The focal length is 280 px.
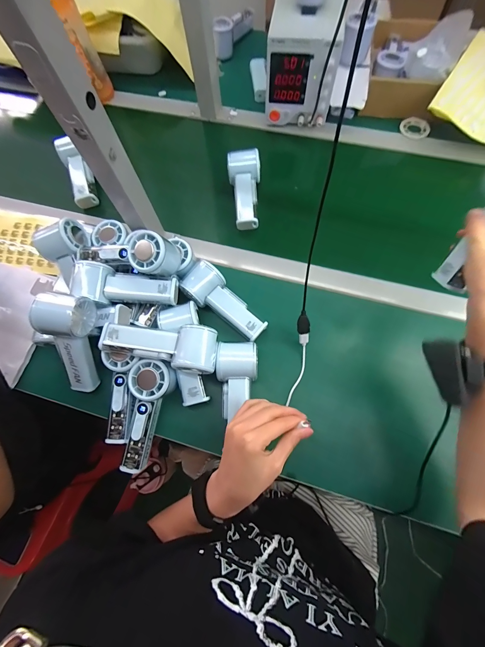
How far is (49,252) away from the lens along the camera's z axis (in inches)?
17.25

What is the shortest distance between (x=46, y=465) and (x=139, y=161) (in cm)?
94.4

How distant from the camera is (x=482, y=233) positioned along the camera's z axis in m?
0.294

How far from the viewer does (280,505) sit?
465 millimetres

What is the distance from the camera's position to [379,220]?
1.899 ft

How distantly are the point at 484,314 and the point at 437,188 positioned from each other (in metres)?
0.358

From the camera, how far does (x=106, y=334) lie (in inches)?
14.66

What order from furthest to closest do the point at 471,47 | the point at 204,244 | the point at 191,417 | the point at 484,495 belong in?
1. the point at 471,47
2. the point at 204,244
3. the point at 191,417
4. the point at 484,495

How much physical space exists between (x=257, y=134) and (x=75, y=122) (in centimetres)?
46.7

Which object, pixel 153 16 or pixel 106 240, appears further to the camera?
pixel 153 16

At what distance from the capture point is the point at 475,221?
1.006 ft

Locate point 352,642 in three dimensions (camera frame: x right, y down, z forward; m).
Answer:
(0.090, 0.262, 0.231)

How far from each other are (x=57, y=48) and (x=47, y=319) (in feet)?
0.911

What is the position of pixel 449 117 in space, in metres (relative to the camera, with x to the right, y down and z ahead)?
(0.372, -0.371, 0.506)

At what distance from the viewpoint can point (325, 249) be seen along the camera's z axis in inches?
24.62

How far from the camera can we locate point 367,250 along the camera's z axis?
1.941 ft

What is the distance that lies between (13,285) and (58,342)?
24.9 centimetres

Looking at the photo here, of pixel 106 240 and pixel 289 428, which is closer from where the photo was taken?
pixel 289 428

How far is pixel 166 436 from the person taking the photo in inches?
16.74

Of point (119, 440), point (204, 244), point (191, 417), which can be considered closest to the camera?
point (119, 440)

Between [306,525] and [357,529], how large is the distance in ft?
0.391

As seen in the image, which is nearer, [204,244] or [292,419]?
[292,419]

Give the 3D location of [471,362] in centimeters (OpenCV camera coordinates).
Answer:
(22.5, 3.8, 27.6)
